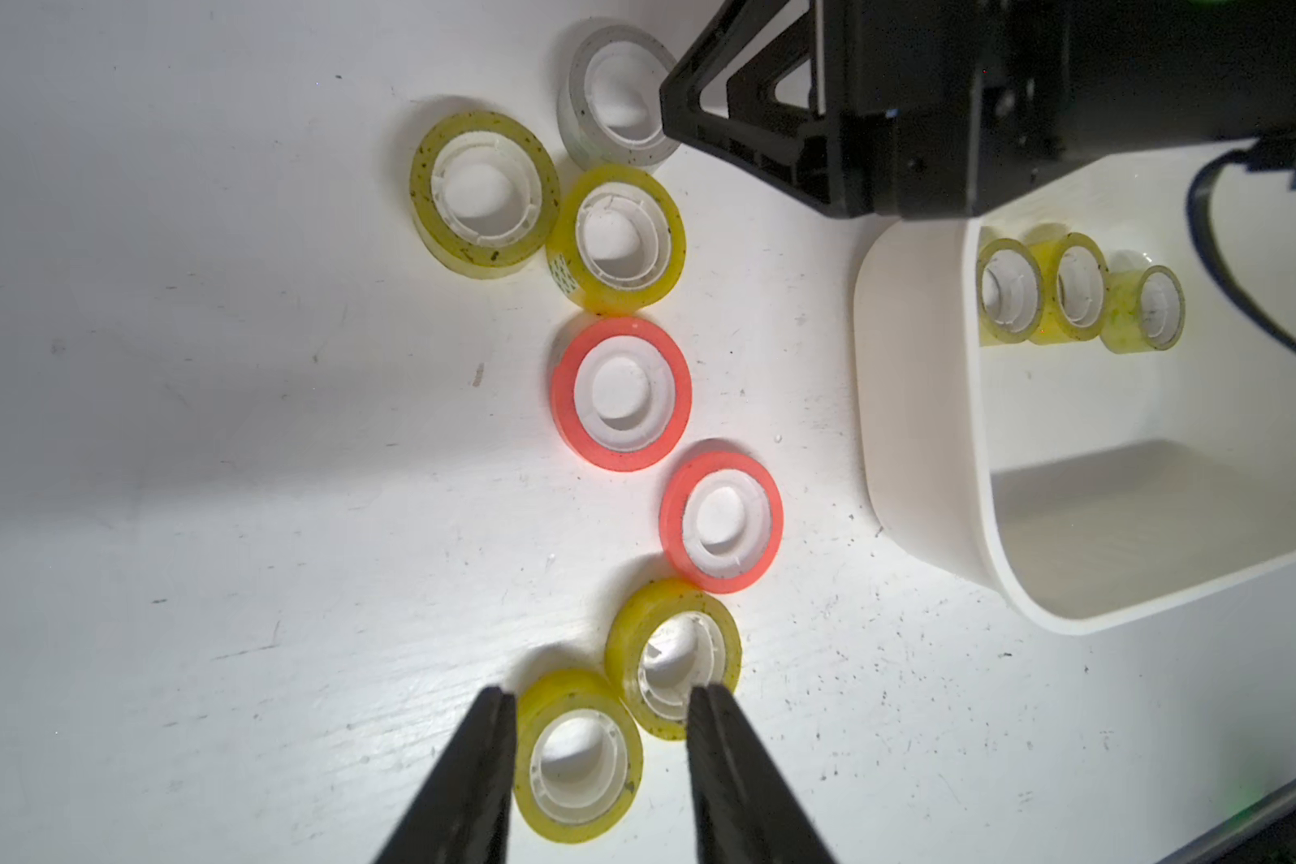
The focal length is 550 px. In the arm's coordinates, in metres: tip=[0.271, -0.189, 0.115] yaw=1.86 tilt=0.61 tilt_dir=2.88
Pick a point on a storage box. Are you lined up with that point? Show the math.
Storage box: at (925, 426)
Going straight down, the gripper lands at: (507, 564)
Error right in the picture ≈ 0.140 m
Error up in the picture ≈ 0.045 m
Picture right, in the arm's axes = (cos(yaw), sin(yaw)) = (cos(1.86), sin(1.86)) = (-0.285, 0.958)
Picture up, in the arm's axes = (-sin(yaw), cos(yaw)) = (-0.958, -0.285)
Move = error right × picture right + error up × picture up = 0.140 × (-0.285, 0.958) + 0.045 × (-0.958, -0.285) = (-0.083, 0.121) m
Target = tip + move = (0.271, -0.189) + (-0.083, 0.121) = (0.188, -0.068) m
Distance to move = √((-0.083)² + 0.121²) = 0.147 m
Lined up (within 0.02 m)? 0.147 ≥ 0.02, so no
